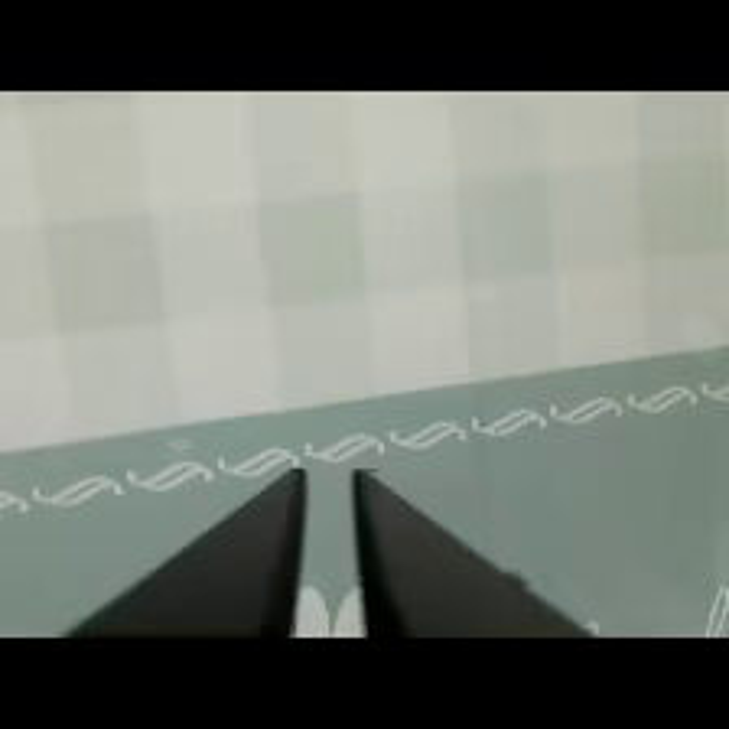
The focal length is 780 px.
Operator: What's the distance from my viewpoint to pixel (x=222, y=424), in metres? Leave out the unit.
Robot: 0.303
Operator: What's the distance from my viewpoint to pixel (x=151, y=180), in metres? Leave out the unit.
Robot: 0.286
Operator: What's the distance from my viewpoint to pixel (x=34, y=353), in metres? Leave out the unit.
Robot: 0.288
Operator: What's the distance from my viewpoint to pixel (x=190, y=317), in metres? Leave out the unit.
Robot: 0.296
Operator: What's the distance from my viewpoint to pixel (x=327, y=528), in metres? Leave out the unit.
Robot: 0.315
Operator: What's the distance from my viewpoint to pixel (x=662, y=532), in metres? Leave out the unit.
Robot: 0.341
